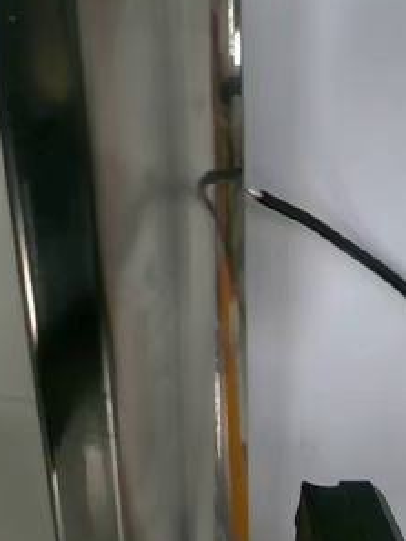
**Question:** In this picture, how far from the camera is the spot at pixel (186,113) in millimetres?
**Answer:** Approx. 98 millimetres

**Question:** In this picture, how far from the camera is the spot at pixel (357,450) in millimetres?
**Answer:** Approx. 137 millimetres

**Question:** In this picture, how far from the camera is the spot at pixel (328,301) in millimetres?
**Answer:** Approx. 121 millimetres

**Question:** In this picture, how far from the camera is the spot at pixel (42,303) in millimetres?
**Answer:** Approx. 93 millimetres

